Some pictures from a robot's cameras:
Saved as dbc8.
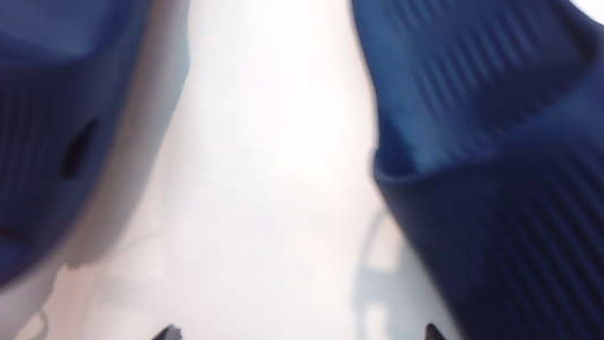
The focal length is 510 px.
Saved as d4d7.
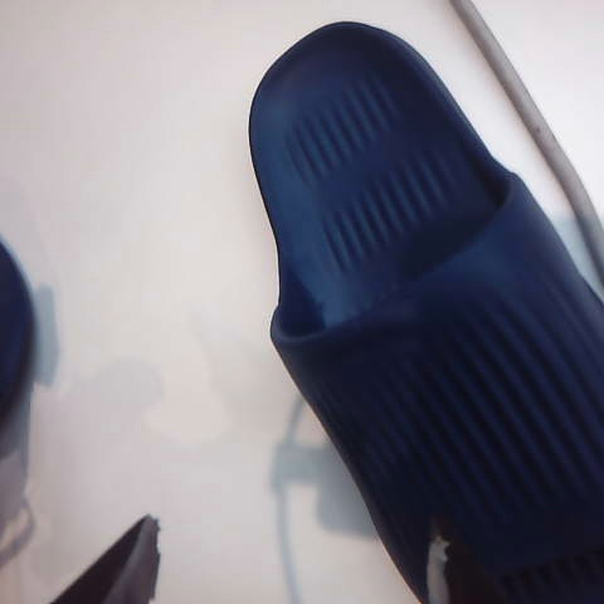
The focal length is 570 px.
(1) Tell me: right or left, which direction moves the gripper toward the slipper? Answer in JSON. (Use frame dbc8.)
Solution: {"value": "right"}
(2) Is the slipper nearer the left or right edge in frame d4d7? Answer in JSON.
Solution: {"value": "right"}
